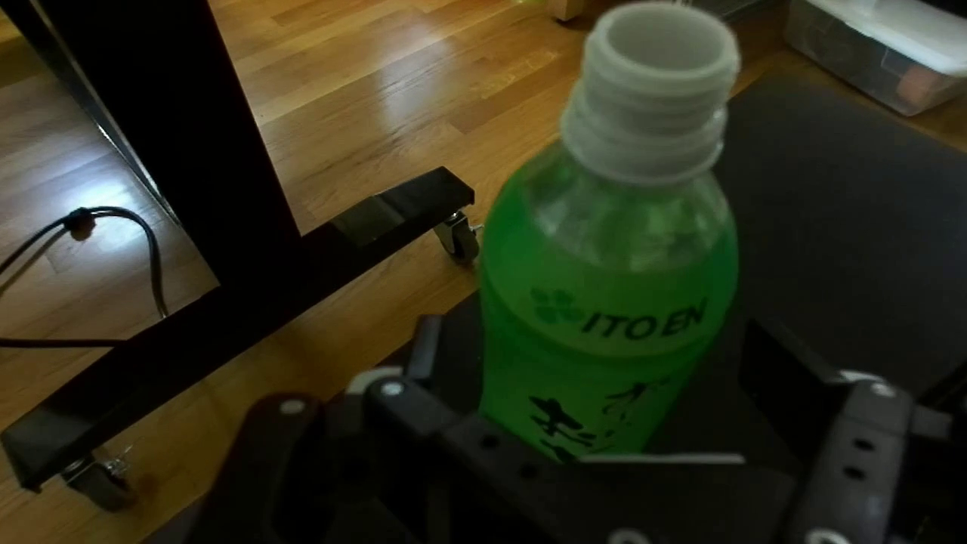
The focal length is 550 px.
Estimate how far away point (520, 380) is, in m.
0.15
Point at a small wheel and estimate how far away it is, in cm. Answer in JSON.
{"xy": [106, 488], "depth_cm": 62.4}
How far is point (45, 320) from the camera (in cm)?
85.1
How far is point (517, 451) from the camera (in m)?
0.09
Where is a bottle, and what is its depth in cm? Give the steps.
Location: (609, 255)
Edges: (486, 230), (734, 232)
Apparent size = √((734 - 486)² + (232 - 230)²) = 248 px
Actual size ≈ 5.8 cm
Distance = focal length · actual size / apparent size = 550 · 5.8 / 248 = 12.9 cm
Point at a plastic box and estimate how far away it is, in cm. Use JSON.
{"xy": [911, 85], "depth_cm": 115.3}
